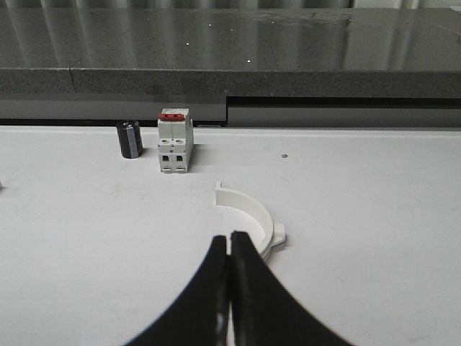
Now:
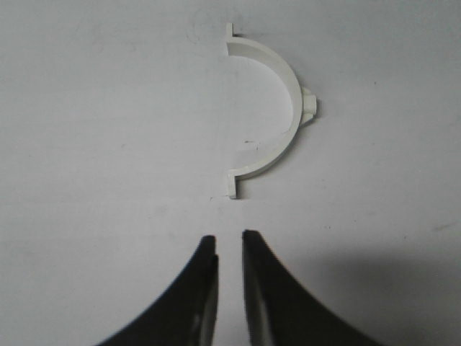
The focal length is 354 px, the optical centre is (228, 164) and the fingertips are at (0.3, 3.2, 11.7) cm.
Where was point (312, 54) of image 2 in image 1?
[281, 208]
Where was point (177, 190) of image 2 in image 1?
[152, 294]
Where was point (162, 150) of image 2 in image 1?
[147, 261]
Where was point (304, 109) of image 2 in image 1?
[274, 232]
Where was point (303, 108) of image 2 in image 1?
[273, 231]
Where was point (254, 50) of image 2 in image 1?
[237, 196]
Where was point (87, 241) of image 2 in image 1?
[48, 335]
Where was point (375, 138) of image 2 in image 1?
[337, 263]
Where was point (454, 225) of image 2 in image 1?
[427, 337]
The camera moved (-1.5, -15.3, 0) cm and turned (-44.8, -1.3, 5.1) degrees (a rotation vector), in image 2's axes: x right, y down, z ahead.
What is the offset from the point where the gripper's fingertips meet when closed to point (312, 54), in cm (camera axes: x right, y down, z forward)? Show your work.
Match in image 1: (281, 208)
Lens distortion: small
Corrected for the turn = (281, 208) rotated by (44.8, 1.3, -5.1) degrees = (294, -118)
Shift in y = -118 - 54 = -172 px
Pixels from centre = -118 - 164 = -282 px
Depth = (focal length * move down - pixels from centre * move ahead) / shift = (354 * (-15.3) - (-282) * 0) / (-172) = (-5416.2 - 0) / (-172) = -5416.2 / (-172) = 31.5 cm
Right of the camera = (x - centre x) * depth / focal length = (312 - 228) * 31.5 / 354 = 7.5 cm
Down from the camera = (y - centre y) * depth / focal length = (54 - 164) * 31.5 / 354 = -9.8 cm
Offset = (right, down, depth) - fingertips = (7.5, -9.8, 31.5) - (0.3, 3.2, 11.7) = (7.2, -13.0, 19.8) cm
If I closed now, would that point be between the fingertips? no
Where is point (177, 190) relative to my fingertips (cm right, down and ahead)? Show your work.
Match in image 1: (152, 294)
Lens distortion: small
Corrected for the turn = (152, 294) rotated by (44.8, 1.3, -5.1) degrees = (158, 9)
Shift in y = 9 - 190 = -181 px
Pixels from centre = 9 - 164 = -155 px
Depth = (focal length * move down - pixels from centre * move ahead) / shift = (354 * (-15.3) - (-155) * 0) / (-181) = (-5416.2 - 0) / (-181) = -5416.2 / (-181) = 29.9 cm
Right of the camera = (x - centre x) * depth / focal length = (177 - 228) * 29.9 / 354 = -4.3 cm
Down from the camera = (y - centre y) * depth / focal length = (190 - 164) * 29.9 / 354 = 2.2 cm
Offset = (right, down, depth) - fingertips = (-4.3, 2.2, 29.9) - (0.3, 3.2, 11.7) = (-4.6, -1.0, 18.2) cm
If I closed now, would that point be between the fingertips? no
